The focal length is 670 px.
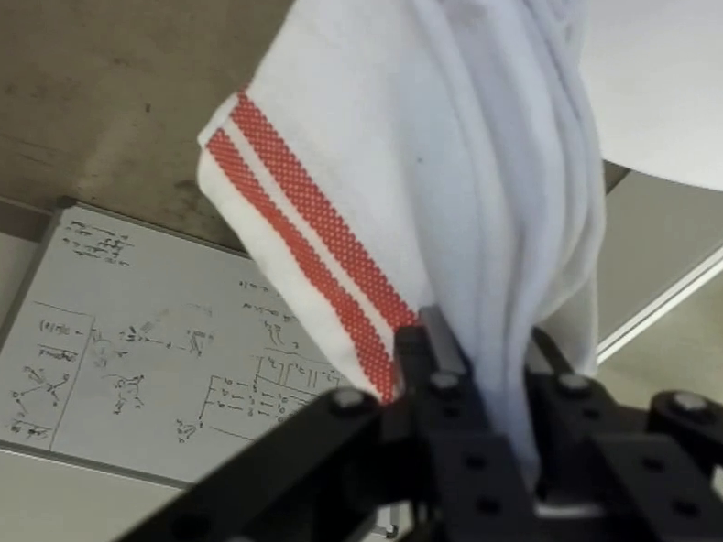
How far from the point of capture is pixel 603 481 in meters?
0.103

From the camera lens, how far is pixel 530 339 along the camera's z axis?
147 mm

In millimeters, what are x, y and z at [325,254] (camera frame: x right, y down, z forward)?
(-10, -4, 178)

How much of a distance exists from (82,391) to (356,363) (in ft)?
4.510

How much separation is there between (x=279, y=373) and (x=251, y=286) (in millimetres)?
246

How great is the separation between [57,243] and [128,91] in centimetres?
41.2

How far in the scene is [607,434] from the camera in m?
0.109

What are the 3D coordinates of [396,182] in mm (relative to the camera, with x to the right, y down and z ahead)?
(8, -21, 163)

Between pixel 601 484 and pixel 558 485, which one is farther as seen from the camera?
pixel 558 485

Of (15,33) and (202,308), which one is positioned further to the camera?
(202,308)

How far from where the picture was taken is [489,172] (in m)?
0.143

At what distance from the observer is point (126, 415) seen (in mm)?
1423

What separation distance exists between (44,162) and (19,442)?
648 millimetres

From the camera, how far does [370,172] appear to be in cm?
16.7

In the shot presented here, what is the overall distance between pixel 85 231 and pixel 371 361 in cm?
157.4

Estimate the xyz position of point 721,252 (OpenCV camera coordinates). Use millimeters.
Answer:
(583, -30, 1109)

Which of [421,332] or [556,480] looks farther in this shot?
[421,332]

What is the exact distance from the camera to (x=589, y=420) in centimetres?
11.9

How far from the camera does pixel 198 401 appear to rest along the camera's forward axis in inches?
59.32

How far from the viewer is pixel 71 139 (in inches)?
59.23

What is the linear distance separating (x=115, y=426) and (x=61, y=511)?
0.625ft

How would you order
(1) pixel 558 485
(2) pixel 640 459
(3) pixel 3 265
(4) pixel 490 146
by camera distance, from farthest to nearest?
(3) pixel 3 265 → (4) pixel 490 146 → (1) pixel 558 485 → (2) pixel 640 459

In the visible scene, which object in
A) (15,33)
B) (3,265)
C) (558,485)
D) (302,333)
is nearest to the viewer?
(558,485)
